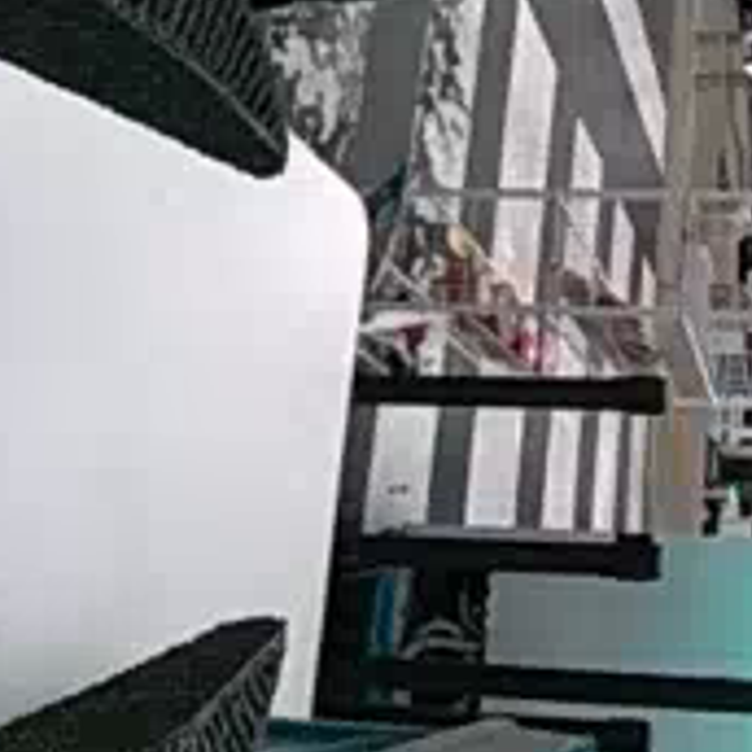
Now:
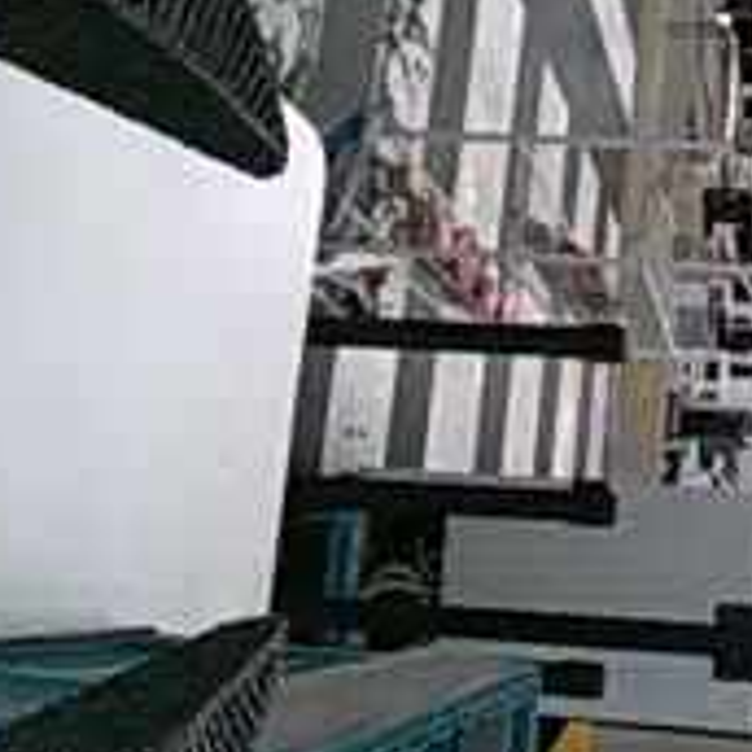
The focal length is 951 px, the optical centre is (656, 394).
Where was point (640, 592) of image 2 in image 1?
[686, 646]
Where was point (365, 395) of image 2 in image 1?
[406, 452]
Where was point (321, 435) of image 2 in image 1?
[363, 492]
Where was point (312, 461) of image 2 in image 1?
[356, 519]
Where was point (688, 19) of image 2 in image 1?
[717, 70]
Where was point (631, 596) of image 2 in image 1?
[677, 650]
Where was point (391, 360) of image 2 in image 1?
[431, 416]
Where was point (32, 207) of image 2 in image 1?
[84, 282]
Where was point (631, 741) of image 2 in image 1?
out of view
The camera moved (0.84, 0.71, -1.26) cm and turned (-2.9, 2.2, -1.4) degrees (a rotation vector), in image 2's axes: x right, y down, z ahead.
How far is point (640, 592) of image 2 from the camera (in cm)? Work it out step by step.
In image 1: (686, 646)
Lens distortion: small
Without the rotation = (686, 646) rotated by (2.9, -2.2, 1.4) degrees = (644, 595)
Disparity in x = 644 - 640 = 4 px, too small to triangulate
Depth: about 223.4 cm
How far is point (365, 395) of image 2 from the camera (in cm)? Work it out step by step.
In image 1: (406, 452)
Lens distortion: small
Without the rotation = (406, 452) rotated by (2.9, -2.2, 1.4) degrees = (366, 398)
Disparity in y = 398 - 395 = 3 px, too small to triangulate
Depth: about 254.1 cm
